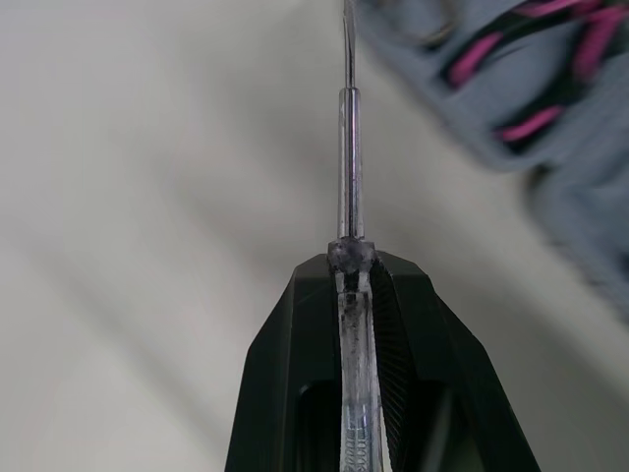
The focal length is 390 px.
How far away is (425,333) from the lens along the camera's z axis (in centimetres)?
6.4

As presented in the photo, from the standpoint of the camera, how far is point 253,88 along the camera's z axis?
18.2cm

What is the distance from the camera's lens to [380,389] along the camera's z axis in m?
0.08

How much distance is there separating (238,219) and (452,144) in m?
0.11

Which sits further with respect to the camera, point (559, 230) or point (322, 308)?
point (559, 230)

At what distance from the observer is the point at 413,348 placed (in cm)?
6.2

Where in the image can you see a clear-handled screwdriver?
(346, 127)

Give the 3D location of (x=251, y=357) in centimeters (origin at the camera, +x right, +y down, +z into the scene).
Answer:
(-1.1, 2.1, 6.4)

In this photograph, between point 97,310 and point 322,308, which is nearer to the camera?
point 322,308

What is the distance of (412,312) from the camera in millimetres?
68

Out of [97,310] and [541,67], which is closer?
[97,310]

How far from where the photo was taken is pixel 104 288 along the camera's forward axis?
16.1 cm

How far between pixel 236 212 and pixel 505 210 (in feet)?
0.41

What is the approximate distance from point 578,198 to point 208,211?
168mm

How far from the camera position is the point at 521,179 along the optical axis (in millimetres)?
176

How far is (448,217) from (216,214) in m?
0.10

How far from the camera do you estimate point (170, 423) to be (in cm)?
15.3

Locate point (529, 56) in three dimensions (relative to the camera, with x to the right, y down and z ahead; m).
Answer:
(0.102, -0.084, 0.186)
